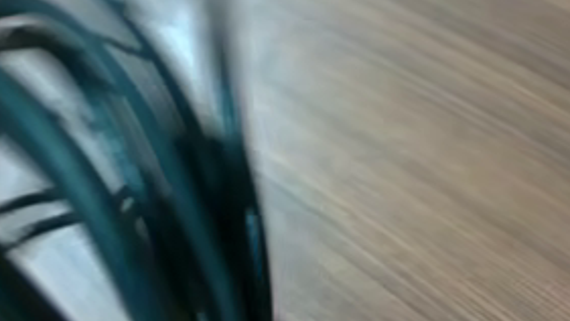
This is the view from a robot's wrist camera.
**Question:** I'd like to know how much farther point (272, 82) is than point (530, 273) from where the camera is. Answer in meters.
**Answer:** Around 0.066 m deeper.

**Question:** Range to point (388, 242), in meters?
**Answer:** The camera is 0.397 m from point (388, 242).

**Question:** From where the camera stands, is point (380, 33) or point (280, 301) closer?
**Answer:** I'd say point (280, 301).

